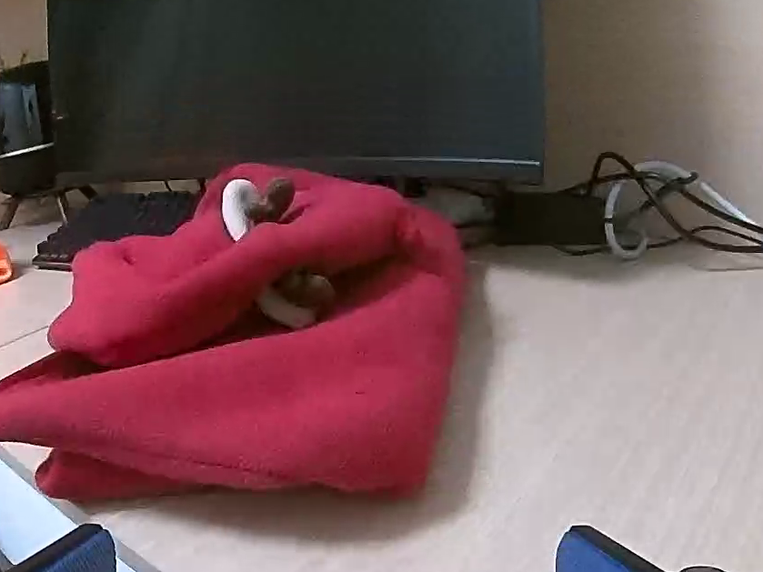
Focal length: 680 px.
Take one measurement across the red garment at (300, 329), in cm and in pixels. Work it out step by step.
Actual size: about 23.1 cm
Edges: (49, 335), (457, 326)
Apparent size = sqrt((457 - 49)^2 + (335 - 326)^2) = 408 px
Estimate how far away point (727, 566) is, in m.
0.231
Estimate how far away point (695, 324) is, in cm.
43.3
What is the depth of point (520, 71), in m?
0.448
